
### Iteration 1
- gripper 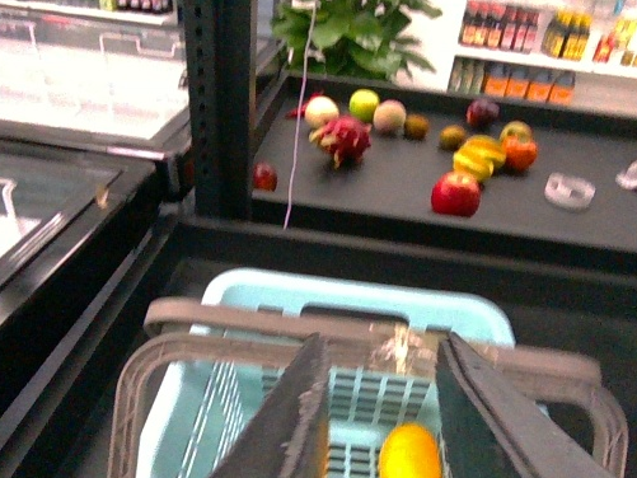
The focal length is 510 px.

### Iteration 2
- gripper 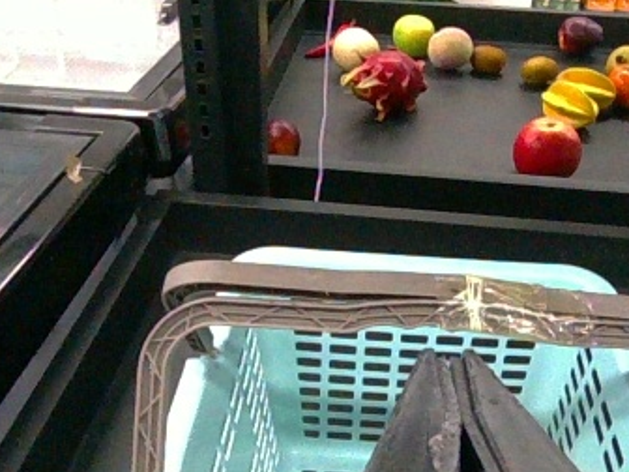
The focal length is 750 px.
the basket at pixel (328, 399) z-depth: 66 cm.
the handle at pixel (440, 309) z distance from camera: 34 cm.
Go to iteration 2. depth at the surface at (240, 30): 83 cm.
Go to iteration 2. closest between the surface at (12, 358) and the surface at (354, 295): The surface at (354, 295).
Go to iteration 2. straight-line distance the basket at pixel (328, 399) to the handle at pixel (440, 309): 34 cm.
